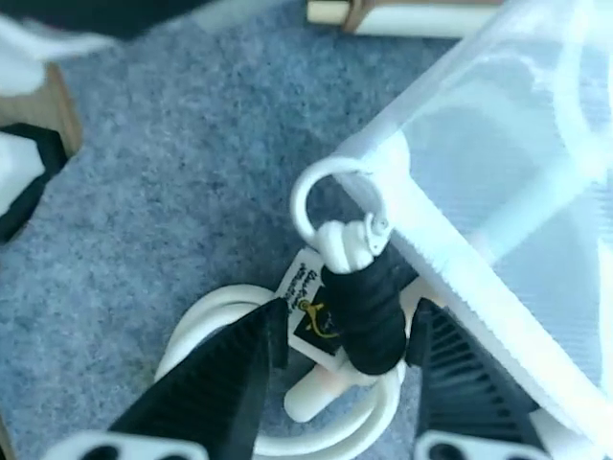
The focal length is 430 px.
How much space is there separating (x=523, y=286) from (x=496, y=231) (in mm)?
21

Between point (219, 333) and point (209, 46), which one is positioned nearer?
point (219, 333)

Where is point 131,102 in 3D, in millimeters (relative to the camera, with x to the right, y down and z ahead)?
(-55, -38, 127)

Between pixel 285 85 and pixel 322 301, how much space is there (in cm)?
6.5

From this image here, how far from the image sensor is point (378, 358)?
111mm

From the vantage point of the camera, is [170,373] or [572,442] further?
[572,442]

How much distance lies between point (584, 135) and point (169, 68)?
0.127 metres

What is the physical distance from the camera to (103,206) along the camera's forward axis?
12.9 centimetres

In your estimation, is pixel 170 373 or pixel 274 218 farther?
pixel 274 218

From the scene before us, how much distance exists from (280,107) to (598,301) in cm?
12.0

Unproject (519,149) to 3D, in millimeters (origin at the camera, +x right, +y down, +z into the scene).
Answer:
(61, -25, 132)

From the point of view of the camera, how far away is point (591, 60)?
0.130 m

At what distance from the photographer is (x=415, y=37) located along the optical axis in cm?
13.1

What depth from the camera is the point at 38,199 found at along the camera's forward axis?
0.127 m

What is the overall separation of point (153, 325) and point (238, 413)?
0.059 m

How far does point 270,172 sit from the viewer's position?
0.432 ft

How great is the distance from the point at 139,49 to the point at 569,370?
145mm

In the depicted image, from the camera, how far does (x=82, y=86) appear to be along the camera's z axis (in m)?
0.126

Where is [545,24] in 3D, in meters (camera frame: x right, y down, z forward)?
(0.066, -0.060, 0.125)

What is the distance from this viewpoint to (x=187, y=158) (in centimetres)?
13.0

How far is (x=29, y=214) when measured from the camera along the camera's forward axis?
0.126m
